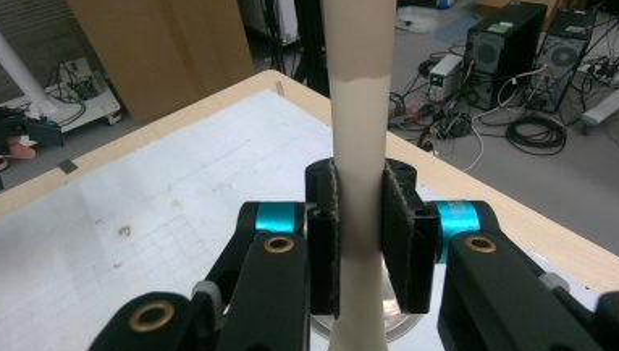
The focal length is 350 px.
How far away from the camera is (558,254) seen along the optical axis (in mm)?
362

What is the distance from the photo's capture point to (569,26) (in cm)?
135.9

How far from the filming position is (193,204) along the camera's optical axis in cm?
49.4

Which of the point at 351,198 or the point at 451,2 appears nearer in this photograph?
the point at 351,198

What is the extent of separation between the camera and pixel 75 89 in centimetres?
200.0

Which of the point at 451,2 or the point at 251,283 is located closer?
the point at 251,283

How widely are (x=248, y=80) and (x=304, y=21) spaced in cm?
71.4

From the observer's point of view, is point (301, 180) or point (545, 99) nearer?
point (301, 180)

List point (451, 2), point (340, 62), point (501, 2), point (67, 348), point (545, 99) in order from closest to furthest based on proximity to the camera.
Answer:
point (340, 62), point (67, 348), point (545, 99), point (501, 2), point (451, 2)

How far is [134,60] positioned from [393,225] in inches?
77.99

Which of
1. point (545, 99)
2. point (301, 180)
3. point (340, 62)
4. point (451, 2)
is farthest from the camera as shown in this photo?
point (451, 2)

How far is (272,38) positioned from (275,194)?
1118mm

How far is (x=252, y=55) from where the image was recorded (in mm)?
2317

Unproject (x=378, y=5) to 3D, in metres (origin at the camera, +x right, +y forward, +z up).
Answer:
(0.015, 0.076, 0.037)

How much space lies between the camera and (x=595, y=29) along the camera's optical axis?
1950 millimetres

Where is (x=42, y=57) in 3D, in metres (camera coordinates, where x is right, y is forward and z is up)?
(-1.565, 2.104, 0.694)

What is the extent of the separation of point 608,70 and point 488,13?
3.006 feet

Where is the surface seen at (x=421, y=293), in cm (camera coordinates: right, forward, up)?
(2.6, 8.0, -2.7)

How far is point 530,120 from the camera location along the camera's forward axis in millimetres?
1483

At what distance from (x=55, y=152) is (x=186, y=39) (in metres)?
0.899

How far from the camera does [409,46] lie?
219.0 centimetres

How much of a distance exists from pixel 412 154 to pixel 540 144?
3.828 ft

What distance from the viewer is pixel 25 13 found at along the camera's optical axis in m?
1.978
